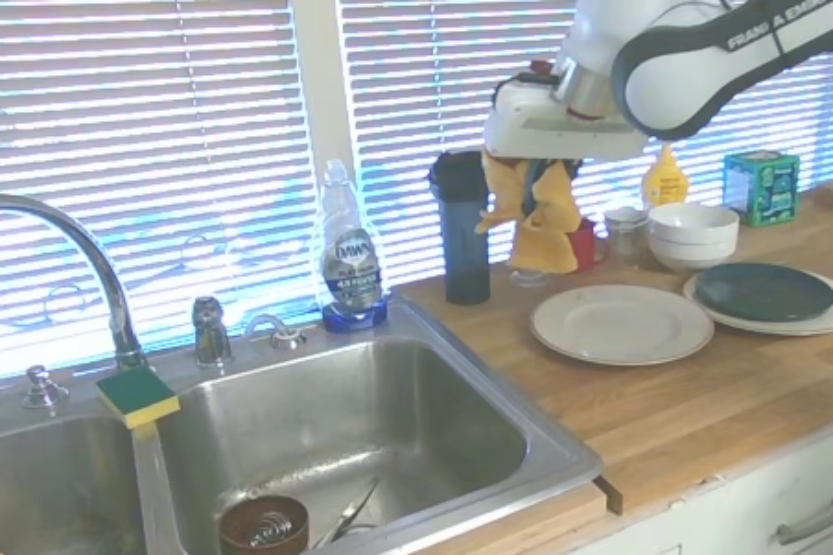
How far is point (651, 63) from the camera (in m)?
0.620
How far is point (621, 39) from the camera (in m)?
0.707
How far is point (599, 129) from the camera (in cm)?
82.3
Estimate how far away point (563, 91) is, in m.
0.766
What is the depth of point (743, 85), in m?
0.609
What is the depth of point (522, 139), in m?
0.801
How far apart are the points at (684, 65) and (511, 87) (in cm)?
21.0
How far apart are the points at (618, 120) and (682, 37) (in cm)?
21.8
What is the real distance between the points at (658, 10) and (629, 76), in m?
0.105
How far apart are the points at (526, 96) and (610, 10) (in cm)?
12.2
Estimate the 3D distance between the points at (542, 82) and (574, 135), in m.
0.079
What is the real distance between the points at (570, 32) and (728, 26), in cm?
20.1
